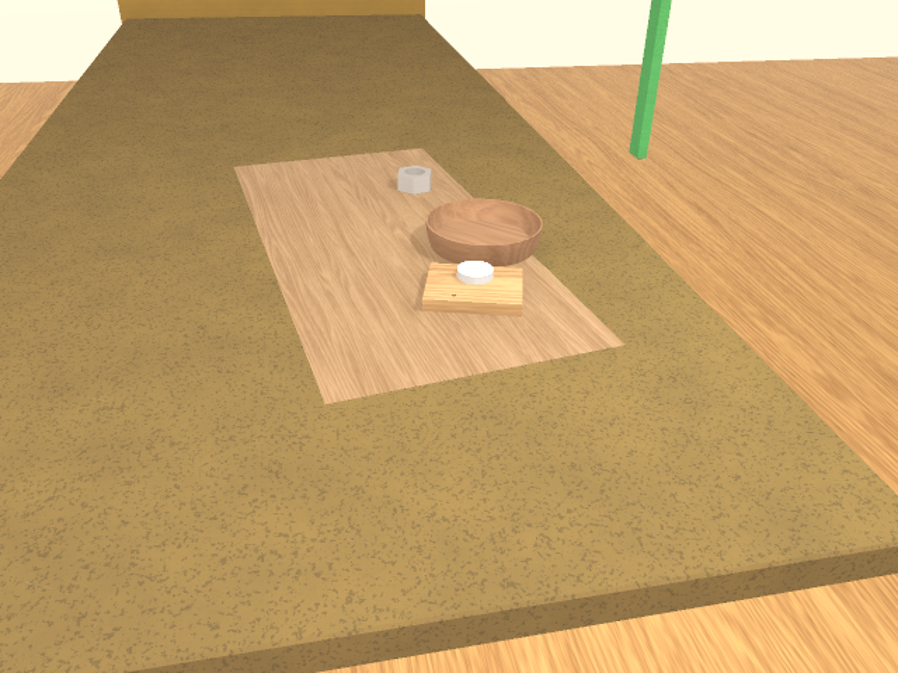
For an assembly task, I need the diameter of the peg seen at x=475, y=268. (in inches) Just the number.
1.3
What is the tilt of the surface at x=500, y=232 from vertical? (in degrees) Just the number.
90
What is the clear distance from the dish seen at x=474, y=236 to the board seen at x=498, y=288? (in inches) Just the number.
0.7
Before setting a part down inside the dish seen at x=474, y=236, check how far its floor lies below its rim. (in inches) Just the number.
0.9
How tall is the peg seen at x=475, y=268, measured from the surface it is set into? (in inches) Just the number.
0.3
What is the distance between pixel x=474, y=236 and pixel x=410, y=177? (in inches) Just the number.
5.7
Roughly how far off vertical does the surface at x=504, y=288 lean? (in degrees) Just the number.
90
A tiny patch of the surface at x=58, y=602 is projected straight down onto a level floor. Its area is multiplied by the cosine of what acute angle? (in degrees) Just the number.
0
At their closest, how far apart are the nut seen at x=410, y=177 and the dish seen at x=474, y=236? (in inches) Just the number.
3.7
